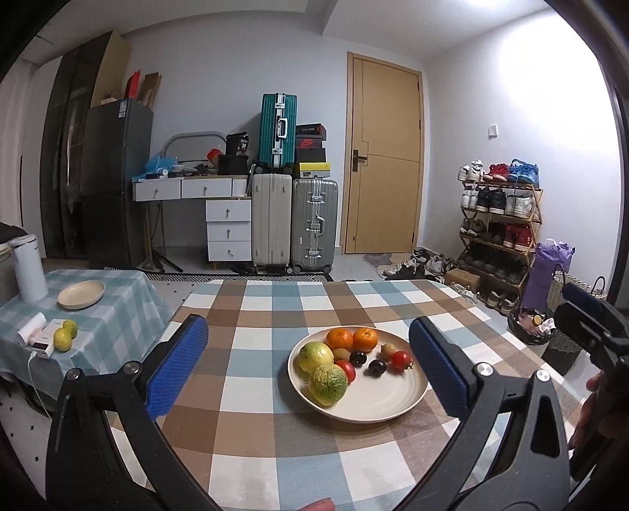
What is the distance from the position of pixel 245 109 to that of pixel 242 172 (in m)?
1.116

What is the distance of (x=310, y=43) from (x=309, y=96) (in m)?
0.884

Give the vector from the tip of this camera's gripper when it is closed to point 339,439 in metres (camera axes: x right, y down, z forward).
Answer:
(0.042, 0.229, 0.121)

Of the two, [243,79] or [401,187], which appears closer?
[243,79]

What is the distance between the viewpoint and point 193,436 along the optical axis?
8.85 inches

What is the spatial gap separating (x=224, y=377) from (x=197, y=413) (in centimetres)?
9.2

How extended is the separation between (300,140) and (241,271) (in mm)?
1390

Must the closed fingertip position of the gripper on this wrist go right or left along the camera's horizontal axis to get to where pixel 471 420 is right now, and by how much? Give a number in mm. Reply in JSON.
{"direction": "right", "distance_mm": 47}

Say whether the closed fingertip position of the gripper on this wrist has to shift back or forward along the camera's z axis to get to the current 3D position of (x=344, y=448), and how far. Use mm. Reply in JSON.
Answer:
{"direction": "forward", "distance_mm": 105}

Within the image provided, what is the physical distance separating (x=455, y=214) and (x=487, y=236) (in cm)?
101.4

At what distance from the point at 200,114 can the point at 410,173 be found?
2.950 m

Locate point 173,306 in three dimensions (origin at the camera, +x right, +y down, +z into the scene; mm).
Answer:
(-989, 442, 1546)

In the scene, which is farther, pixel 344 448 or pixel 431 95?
pixel 431 95

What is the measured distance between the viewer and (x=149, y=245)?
2.278 metres

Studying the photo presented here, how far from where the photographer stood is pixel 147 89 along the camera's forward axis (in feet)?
6.814

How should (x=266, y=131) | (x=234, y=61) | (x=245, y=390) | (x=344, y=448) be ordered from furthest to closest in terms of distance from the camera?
(x=234, y=61) > (x=266, y=131) > (x=245, y=390) > (x=344, y=448)

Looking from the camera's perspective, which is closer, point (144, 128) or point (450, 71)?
point (144, 128)

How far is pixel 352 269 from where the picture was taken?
265.7 centimetres

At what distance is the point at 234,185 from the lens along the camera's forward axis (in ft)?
6.608

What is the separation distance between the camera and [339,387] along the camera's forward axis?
0.989ft

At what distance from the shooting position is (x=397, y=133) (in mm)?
3007

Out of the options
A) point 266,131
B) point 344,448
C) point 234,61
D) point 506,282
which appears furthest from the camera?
point 234,61

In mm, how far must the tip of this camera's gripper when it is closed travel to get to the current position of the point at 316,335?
354

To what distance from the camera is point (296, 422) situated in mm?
280

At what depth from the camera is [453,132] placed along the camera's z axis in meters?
2.581

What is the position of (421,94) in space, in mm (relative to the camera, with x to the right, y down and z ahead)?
(1741, -2355, 2896)

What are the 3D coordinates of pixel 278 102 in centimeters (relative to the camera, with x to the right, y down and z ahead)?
(-27.5, -130.8, 190.7)
